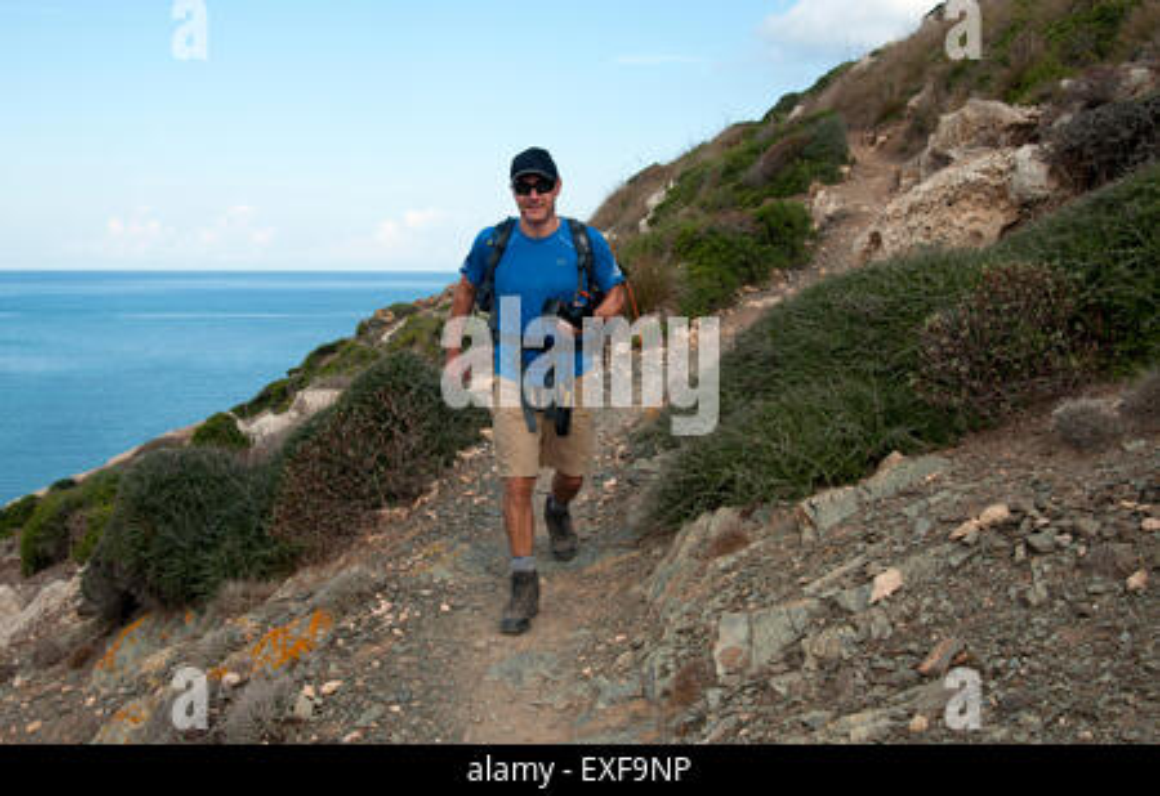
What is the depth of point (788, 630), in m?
3.750
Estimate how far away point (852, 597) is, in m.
3.687
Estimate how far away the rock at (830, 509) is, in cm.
447.7
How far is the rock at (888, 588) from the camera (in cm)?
361.5
